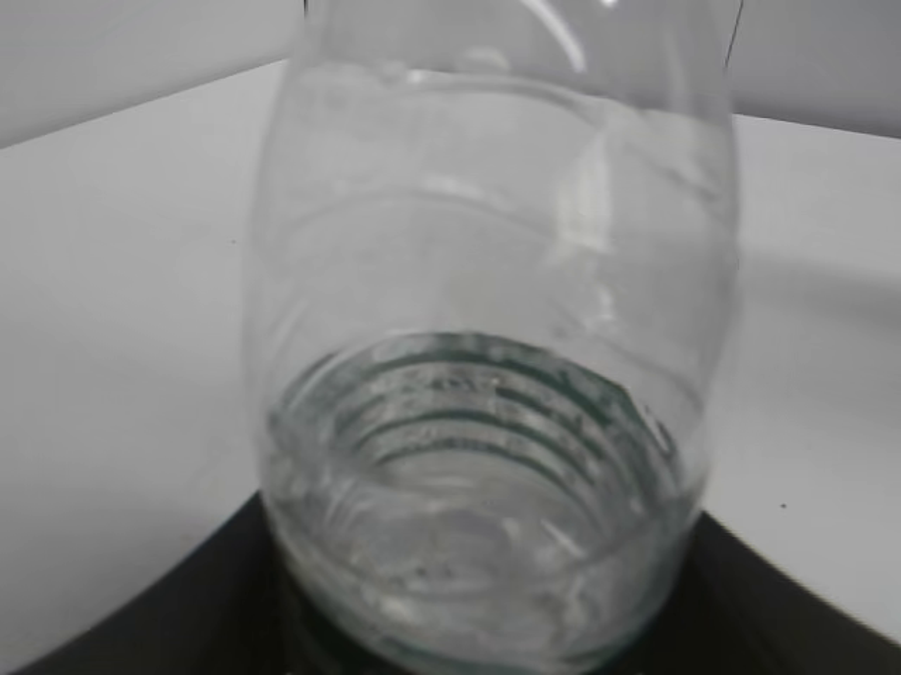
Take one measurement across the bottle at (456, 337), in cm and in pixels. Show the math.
Real size ≈ 18.2 cm
Endpoints: (245, 337), (725, 337)
Size in the image = 725 - 245 = 480 px
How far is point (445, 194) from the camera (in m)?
0.350
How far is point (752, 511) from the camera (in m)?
0.191
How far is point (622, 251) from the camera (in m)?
0.324
